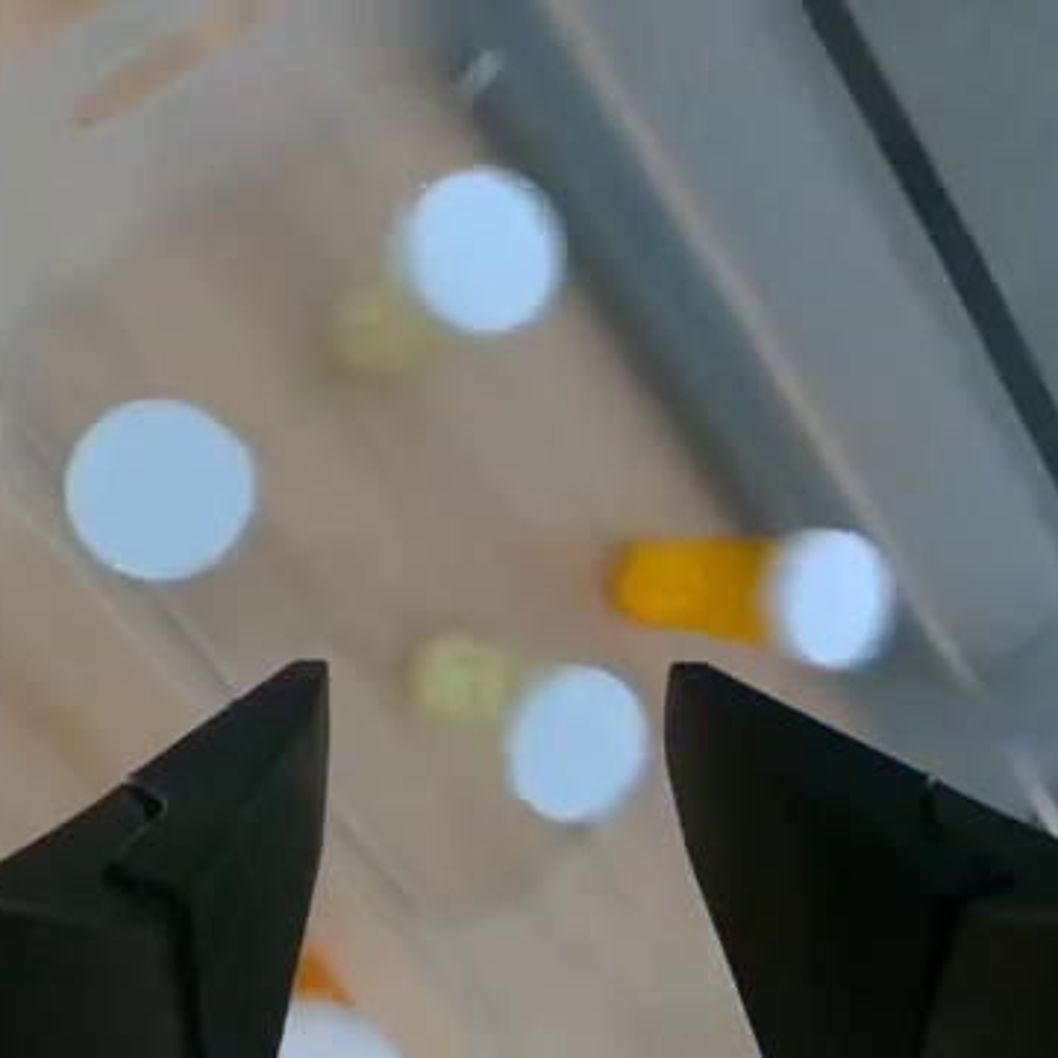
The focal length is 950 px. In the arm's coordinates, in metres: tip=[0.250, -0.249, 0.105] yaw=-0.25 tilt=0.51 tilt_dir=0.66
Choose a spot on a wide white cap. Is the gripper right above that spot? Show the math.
Wide white cap: pixel (827, 574)
Where the gripper would land: (306, 629)
Gap right in the image: about 0.092 m
Gap up in the image: about 0.013 m
Image right, in the arm's axes = (cos(yaw), sin(yaw)) = (cos(-0.25), sin(-0.25)) = (0.969, -0.247)
Image up, in the arm's axes = (-sin(yaw), cos(yaw)) = (0.247, 0.969)
Move = gap right * image right + gap up * image up = 0.092 * (0.969, -0.247) + 0.013 * (0.247, 0.969) = (0.092, -0.010) m
Target = tip + move = (0.250, -0.249) + (0.092, -0.010) = (0.342, -0.259) m
Length of the move = sqrt(0.092^2 + (-0.010)^2) = 0.093 m
Lined up (within 0.02 m)? 0.093 >= 0.02, so no
